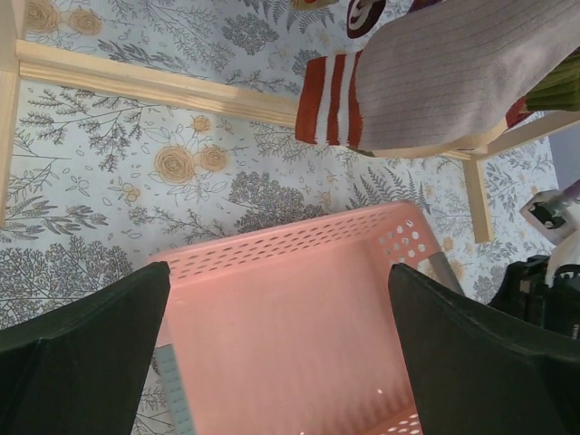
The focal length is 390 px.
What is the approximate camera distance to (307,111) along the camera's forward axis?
0.976 ft

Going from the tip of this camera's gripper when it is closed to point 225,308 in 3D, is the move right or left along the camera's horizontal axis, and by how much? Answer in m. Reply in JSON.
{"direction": "left", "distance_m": 0.057}

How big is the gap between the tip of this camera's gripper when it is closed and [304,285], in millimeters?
272

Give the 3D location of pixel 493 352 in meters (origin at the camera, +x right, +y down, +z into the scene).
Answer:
(0.040, 0.027, 0.077)

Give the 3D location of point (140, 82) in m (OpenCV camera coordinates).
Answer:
(-0.135, -0.121, 0.348)

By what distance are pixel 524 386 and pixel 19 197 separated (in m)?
0.360

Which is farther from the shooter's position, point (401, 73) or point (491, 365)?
point (401, 73)

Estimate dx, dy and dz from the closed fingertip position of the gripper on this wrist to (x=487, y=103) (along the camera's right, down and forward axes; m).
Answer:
(0.118, -0.086, 0.076)

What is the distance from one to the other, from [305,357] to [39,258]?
0.830 feet

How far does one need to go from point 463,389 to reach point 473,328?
0.052 ft

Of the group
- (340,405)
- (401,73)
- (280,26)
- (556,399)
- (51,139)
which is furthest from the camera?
(280,26)

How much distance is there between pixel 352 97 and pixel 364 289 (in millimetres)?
247

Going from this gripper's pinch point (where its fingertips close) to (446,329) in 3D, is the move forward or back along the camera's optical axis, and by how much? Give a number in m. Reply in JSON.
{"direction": "back", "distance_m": 0.051}

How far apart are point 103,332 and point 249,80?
1.318 ft

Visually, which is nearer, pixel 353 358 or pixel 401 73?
pixel 401 73

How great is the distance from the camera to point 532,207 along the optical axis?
1.026 ft

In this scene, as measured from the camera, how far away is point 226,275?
0.378m

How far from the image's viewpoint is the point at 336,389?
15.02 inches

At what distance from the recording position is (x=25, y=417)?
0.219ft

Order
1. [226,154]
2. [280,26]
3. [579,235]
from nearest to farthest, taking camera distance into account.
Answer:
[579,235] < [226,154] < [280,26]

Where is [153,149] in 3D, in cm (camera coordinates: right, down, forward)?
(-13.2, -6.5, 37.5)

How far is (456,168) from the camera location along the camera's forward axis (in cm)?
60.3

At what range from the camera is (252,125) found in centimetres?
43.8

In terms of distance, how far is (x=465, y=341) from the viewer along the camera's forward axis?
0.088 m

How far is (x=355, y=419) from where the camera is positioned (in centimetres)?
37.4

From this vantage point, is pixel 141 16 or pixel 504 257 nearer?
pixel 141 16

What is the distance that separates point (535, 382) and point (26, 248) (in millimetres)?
348
